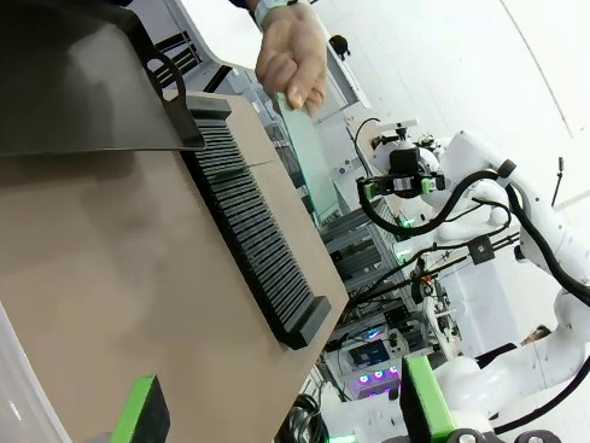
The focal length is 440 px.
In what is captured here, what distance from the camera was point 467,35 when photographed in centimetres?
376.2

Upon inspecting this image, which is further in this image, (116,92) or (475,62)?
(475,62)

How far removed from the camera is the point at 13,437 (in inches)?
10.12

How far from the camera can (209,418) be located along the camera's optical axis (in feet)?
1.670

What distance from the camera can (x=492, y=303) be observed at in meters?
2.526

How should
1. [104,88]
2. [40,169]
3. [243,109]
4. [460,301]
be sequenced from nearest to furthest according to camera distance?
[40,169] < [104,88] < [243,109] < [460,301]

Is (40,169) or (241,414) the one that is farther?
(241,414)

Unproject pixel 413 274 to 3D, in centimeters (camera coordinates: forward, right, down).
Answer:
(258.4, 72.2, 31.5)

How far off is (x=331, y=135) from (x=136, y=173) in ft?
12.074

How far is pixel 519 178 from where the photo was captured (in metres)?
0.812

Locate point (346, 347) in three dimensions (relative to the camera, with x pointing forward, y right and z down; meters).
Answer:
(2.879, 0.360, 0.848)

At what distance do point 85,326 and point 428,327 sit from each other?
2.501 m

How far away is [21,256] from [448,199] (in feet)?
2.484

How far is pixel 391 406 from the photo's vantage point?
898 millimetres

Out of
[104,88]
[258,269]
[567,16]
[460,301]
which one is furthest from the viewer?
[567,16]

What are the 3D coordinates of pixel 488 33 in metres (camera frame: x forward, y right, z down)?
(3.688, 1.872, -1.834)

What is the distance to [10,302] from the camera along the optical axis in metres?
0.342

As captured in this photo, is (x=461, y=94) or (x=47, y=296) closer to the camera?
(x=47, y=296)

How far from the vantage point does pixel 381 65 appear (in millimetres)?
4125

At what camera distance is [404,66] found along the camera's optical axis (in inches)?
159.93

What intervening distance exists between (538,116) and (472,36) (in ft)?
3.263

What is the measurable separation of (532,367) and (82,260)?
2.757 ft

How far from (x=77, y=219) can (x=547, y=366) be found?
879mm
